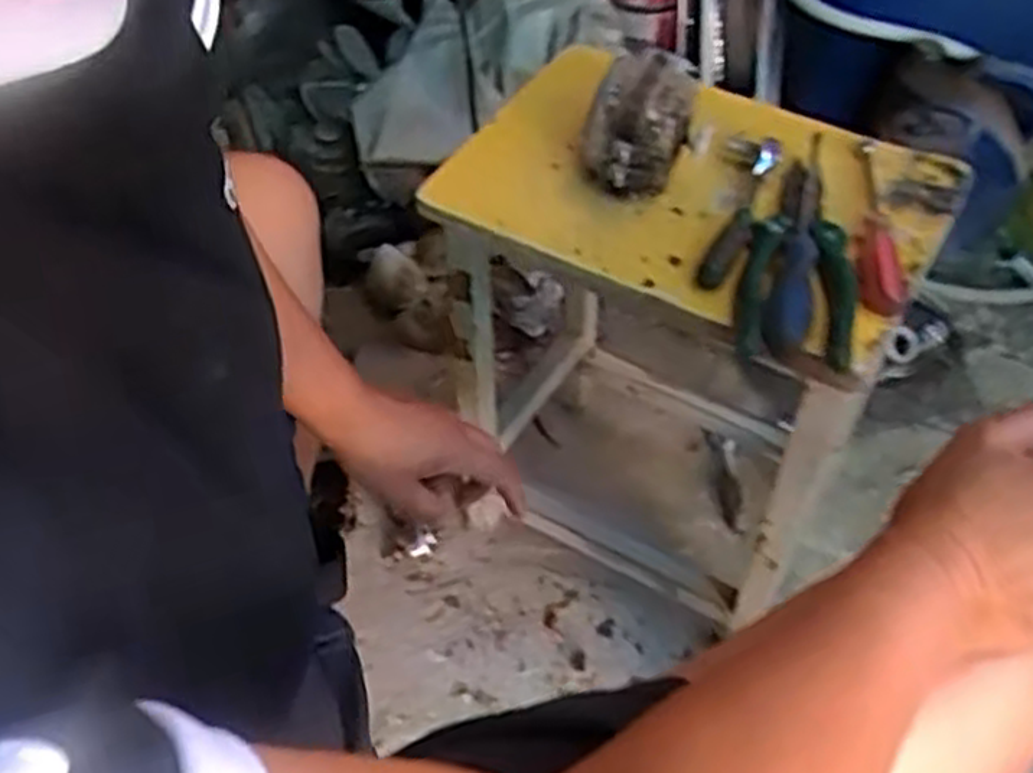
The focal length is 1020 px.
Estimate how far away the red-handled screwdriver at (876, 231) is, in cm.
69.4
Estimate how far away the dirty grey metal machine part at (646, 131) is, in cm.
69.4
